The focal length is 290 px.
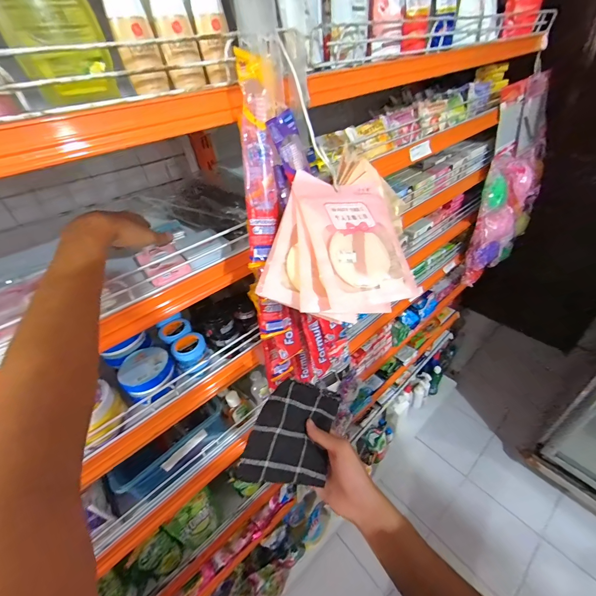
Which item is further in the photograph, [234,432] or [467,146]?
[467,146]

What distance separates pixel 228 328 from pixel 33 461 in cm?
32.1

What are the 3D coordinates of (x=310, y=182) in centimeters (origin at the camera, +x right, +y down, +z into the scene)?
(1.6, -14.8, 37.4)

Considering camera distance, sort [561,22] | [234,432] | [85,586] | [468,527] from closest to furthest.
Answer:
[85,586] < [234,432] < [468,527] < [561,22]

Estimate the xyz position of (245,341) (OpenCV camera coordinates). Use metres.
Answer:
(-0.098, 0.083, 0.549)

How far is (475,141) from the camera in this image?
870mm

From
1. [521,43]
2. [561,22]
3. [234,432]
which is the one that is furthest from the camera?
[561,22]

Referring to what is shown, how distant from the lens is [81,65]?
10.35 inches

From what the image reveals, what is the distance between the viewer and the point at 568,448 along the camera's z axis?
121.4 cm

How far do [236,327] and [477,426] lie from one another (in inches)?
56.02

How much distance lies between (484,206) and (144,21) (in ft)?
3.05

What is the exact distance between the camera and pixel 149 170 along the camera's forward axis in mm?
650

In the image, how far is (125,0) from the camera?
0.27 meters

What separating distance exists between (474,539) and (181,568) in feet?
3.62

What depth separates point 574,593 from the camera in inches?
39.32

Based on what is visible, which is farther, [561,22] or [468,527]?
[561,22]

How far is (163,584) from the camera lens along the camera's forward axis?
686mm

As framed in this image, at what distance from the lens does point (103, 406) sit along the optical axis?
42.4cm

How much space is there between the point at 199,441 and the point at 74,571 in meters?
0.42

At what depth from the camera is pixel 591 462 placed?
1.16m

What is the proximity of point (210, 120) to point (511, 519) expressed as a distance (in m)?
1.68

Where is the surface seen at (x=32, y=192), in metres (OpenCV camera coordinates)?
(-0.490, -0.194, 0.539)

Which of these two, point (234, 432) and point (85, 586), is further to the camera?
point (234, 432)
